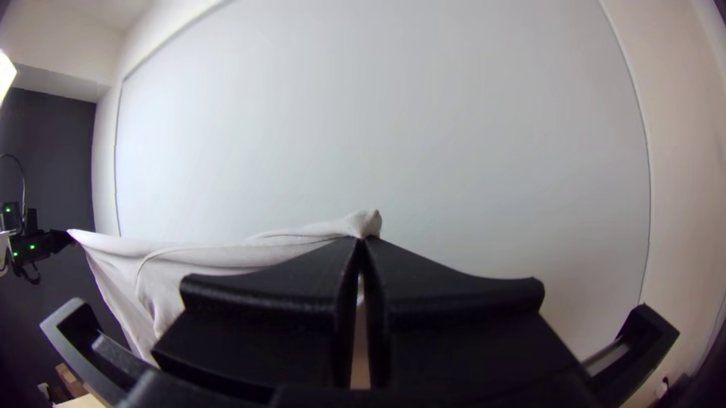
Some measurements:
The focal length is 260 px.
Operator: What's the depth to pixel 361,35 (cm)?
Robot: Roughly 48.2 centimetres.
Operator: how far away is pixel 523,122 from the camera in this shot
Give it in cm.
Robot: 39.4 centimetres or so.
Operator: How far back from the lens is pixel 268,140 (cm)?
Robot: The camera is 51.4 centimetres from pixel 268,140.
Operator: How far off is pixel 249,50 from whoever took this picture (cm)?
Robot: I'd estimate 55.2 centimetres.
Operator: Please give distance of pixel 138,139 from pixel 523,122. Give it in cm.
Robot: That's roughly 111.4 centimetres.
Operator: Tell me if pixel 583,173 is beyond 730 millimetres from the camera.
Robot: nope
